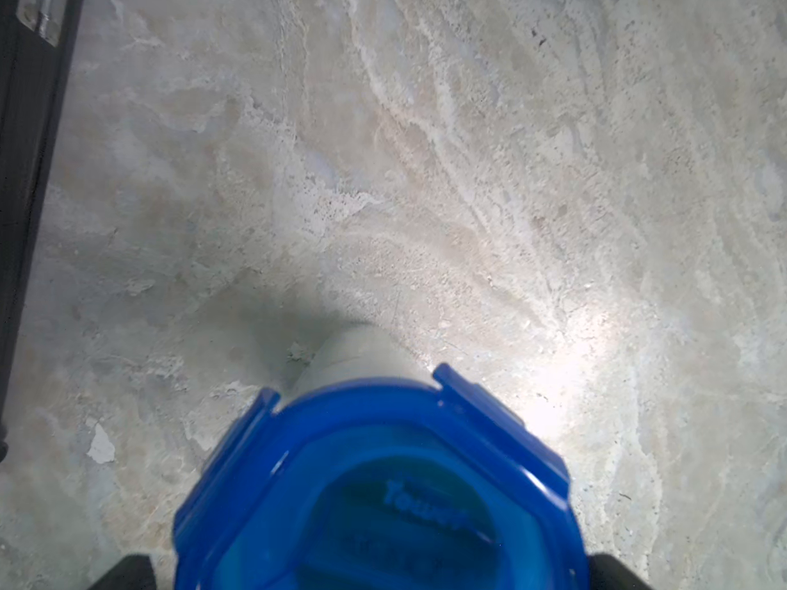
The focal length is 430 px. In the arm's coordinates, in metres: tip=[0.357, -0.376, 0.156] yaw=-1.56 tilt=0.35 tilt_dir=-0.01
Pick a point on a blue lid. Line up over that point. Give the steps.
Blue lid: at (463, 583)
Going straight down, the gripper lands at: (362, 570)
Gap right in the picture ≈ 0.022 m
Gap up in the picture ≈ -0.001 m
Picture right, in the arm's axes = (cos(yaw), sin(yaw)) = (cos(-1.56), sin(-1.56)) = (0.011, -1.000)
Picture up, in the arm's axes = (-sin(yaw), cos(yaw)) = (1.000, 0.011)
Move = gap right * picture right + gap up * picture up = 0.022 * (0.011, -1.000) + (-0.001) * (1.000, 0.011) = (-0.001, -0.022) m
Goal = tip + move = (0.357, -0.376) + (-0.001, -0.022) = (0.356, -0.398) m
Length of the move = sqrt((-0.001)^2 + (-0.022)^2) = 0.022 m
Lined up before moving (within 0.02 m)? 0.022 >= 0.02, so no
